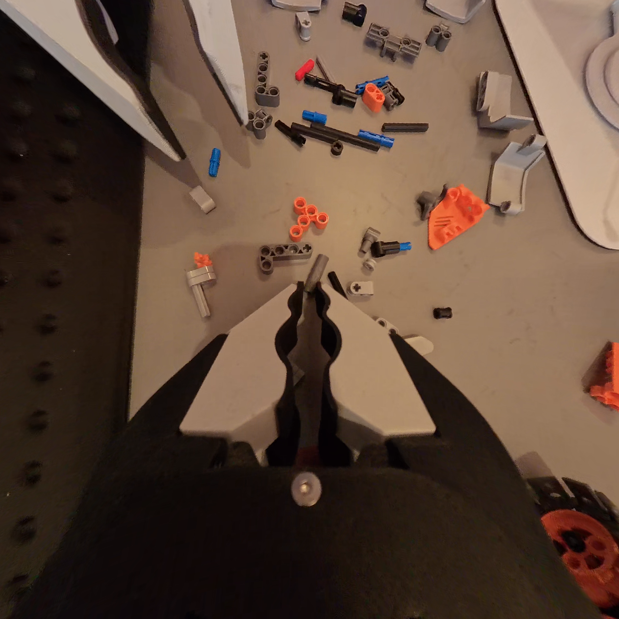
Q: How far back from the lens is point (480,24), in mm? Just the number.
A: 194
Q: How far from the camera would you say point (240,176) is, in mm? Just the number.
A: 162
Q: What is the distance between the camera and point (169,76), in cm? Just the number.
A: 16.7
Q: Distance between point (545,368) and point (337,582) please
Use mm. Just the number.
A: 189
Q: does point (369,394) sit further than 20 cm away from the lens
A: No.
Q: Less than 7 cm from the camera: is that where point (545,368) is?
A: No.
